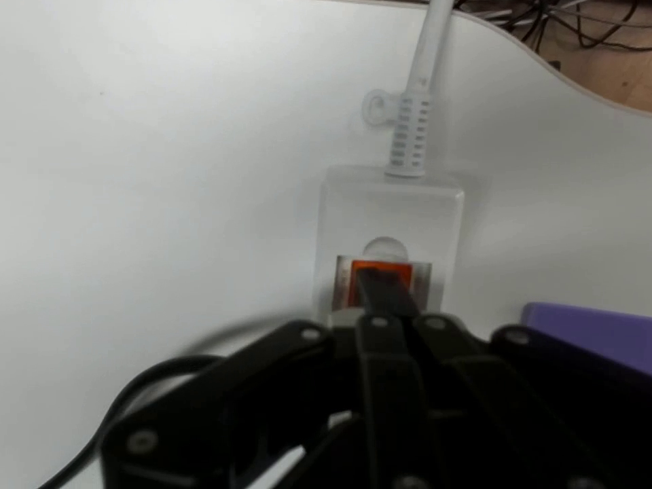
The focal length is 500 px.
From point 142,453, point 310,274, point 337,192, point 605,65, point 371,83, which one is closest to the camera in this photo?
point 142,453

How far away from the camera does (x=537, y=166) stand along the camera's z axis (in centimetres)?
21.0

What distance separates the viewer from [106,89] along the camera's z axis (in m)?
0.206

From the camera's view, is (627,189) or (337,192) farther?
(627,189)

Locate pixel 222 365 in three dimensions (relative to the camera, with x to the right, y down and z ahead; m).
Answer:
(-0.023, 0.026, 0.107)

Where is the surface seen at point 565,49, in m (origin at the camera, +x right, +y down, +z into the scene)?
(0.419, -0.344, 0.912)

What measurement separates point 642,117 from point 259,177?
0.153 m

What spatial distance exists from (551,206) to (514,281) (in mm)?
36

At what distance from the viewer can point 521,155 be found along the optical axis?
0.209 metres

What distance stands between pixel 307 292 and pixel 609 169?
0.134 metres

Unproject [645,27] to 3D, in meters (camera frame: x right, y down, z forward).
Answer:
(0.548, -0.374, 0.902)

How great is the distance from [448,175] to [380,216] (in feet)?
0.169

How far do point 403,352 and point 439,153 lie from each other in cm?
11.9

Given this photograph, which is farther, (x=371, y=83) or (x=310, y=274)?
(x=310, y=274)

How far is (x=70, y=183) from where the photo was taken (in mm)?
219

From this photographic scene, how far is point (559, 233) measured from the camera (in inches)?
8.57

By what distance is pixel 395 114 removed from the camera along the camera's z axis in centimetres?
19.0

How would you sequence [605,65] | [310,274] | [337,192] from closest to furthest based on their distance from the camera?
1. [337,192]
2. [310,274]
3. [605,65]

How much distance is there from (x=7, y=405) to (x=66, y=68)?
18.0 centimetres

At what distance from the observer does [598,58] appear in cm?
91.8

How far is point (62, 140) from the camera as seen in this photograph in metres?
0.213

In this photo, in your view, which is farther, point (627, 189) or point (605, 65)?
point (605, 65)

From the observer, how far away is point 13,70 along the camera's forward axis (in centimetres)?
20.5
